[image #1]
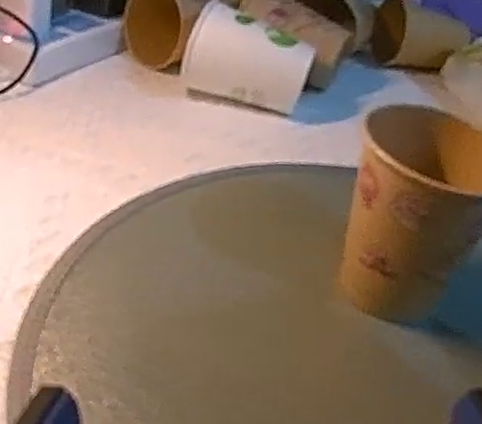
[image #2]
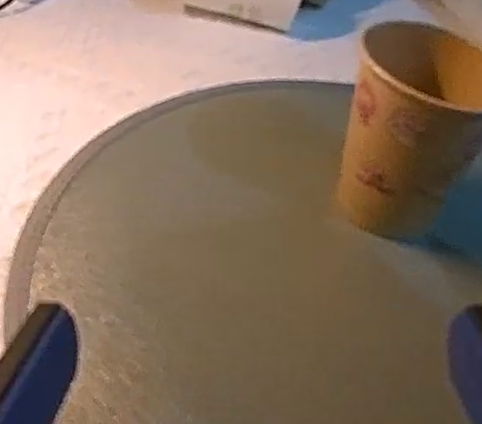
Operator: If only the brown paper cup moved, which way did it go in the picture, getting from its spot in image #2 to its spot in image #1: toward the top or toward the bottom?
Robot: toward the bottom
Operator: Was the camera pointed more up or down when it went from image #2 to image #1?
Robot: up
